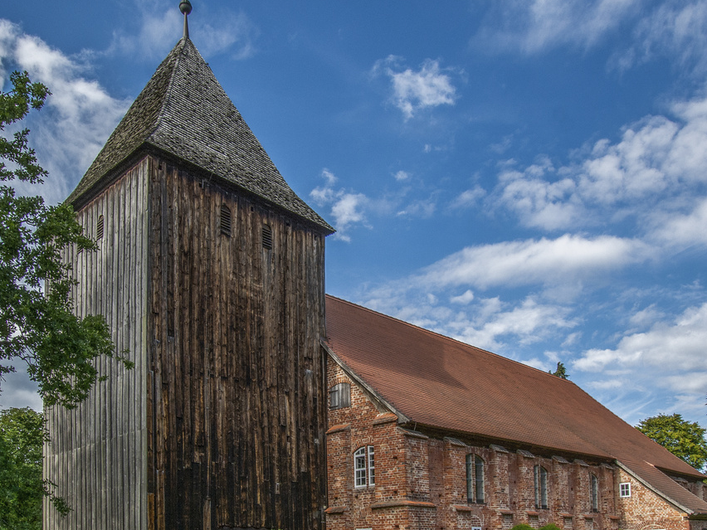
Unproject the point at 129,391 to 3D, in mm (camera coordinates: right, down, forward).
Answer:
(-6175, 3484, 19555)

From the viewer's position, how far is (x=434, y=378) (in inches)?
1149

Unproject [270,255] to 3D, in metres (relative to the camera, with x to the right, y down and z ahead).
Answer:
(-2.73, -0.27, 23.80)

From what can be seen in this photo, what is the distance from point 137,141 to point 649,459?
1167 inches

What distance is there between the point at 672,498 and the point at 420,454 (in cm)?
1517

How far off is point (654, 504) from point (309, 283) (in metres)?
19.0

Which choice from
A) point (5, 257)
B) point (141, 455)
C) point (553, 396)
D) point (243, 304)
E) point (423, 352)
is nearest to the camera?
point (5, 257)

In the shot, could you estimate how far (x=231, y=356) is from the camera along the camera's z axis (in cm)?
2163

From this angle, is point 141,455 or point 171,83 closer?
point 141,455

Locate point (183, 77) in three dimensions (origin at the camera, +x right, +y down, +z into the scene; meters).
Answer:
(-5.68, -6.19, 24.53)

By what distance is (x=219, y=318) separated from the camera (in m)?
21.6

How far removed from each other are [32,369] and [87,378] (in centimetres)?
120

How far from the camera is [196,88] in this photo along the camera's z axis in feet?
81.4

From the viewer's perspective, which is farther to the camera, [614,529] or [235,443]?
[614,529]

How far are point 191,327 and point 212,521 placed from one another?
5.49 meters

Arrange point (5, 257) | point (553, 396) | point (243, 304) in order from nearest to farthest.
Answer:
point (5, 257), point (243, 304), point (553, 396)

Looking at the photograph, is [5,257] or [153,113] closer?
[5,257]

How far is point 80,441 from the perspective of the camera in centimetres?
2136

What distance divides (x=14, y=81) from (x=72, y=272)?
8.24m

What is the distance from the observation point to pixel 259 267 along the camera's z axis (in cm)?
2325

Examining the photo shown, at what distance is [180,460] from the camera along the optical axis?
1916cm

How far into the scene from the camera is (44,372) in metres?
16.0

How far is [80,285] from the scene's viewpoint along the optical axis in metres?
22.7
